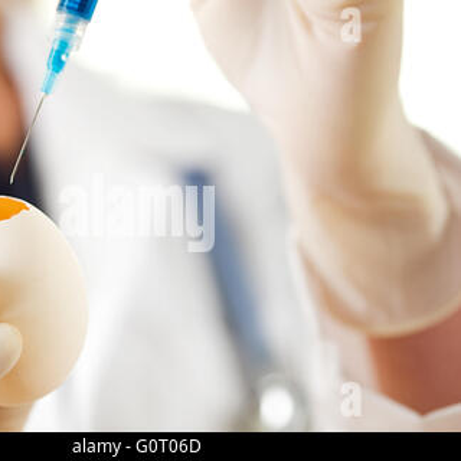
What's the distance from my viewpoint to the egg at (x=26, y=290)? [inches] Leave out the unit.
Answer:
10.6
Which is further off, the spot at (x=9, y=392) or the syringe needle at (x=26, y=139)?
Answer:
syringe needle at (x=26, y=139)
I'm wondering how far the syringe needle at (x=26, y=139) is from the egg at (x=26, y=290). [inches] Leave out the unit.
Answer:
2.8
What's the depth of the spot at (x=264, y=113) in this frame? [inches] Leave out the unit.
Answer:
13.0
